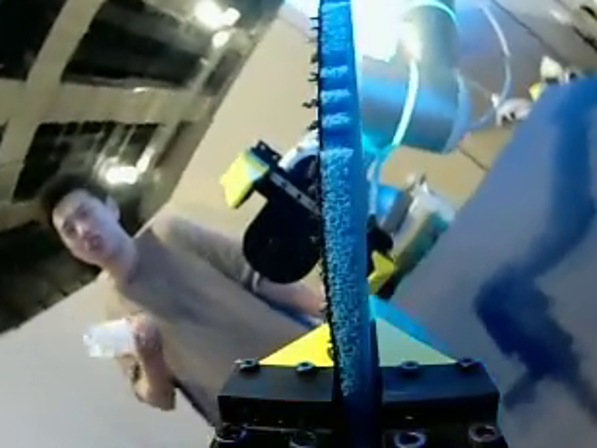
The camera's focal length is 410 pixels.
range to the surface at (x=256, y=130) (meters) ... 2.51
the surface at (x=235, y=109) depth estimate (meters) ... 2.51
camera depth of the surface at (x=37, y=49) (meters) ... 3.22
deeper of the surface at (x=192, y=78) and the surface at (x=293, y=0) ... surface at (x=192, y=78)
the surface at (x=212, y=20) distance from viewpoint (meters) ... 5.19
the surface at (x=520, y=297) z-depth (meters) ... 0.55
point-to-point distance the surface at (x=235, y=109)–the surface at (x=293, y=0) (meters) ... 0.78
